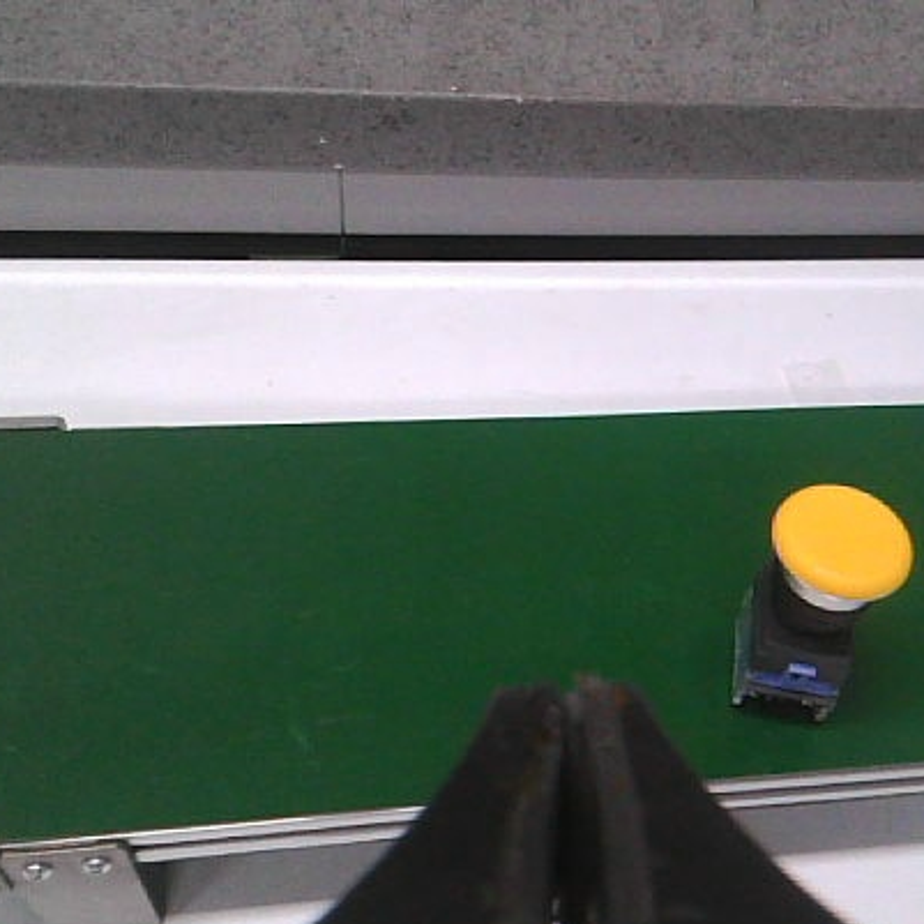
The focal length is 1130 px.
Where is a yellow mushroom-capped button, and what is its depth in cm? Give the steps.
Pixel: (844, 542)
Endpoints: (773, 542), (911, 542)
Span in pixels = 911 - 773 = 138 px
True span ≈ 3.7 cm
Depth = focal length * true span / span in pixels = 1130 * 3.7 / 138 = 30.3 cm
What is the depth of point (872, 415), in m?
0.436
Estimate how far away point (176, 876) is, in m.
0.371
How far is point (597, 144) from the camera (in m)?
0.518
